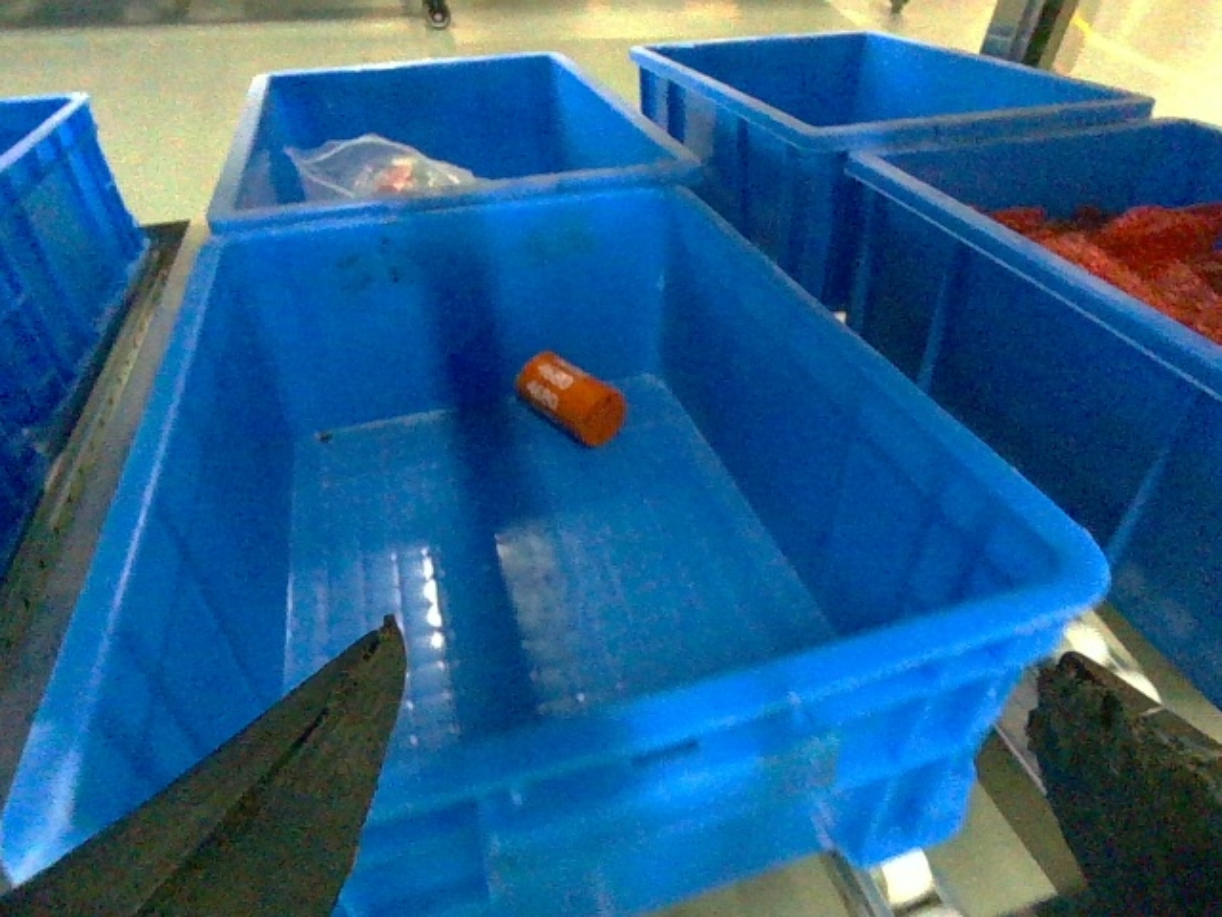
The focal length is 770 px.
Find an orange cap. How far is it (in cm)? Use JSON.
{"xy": [579, 402], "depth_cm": 54.5}
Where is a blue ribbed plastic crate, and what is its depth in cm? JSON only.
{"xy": [718, 644], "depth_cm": 42.7}
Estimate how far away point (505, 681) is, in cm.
41.6
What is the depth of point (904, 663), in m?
0.213
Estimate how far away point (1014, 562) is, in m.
0.272
